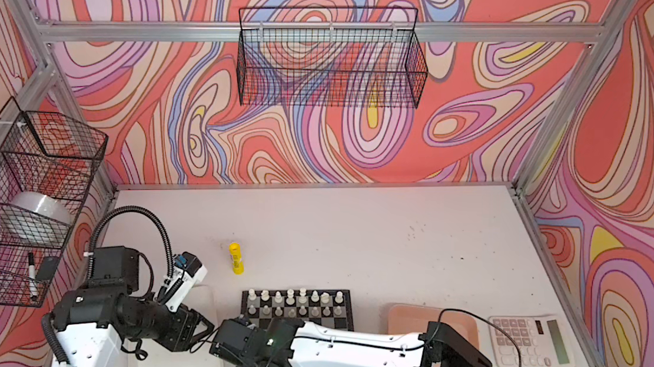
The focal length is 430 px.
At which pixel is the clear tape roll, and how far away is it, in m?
(52, 207), 0.746 m
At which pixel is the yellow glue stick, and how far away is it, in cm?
(235, 248), 98.9 cm
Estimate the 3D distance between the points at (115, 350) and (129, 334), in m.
0.100
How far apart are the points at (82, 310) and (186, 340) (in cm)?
19.6
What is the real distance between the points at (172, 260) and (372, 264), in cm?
55.1
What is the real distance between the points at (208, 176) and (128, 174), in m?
0.229
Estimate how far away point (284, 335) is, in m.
0.612
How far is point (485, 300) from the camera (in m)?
1.005
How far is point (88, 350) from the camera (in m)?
0.483
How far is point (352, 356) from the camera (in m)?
0.545
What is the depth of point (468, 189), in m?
1.270
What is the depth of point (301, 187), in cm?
127.1
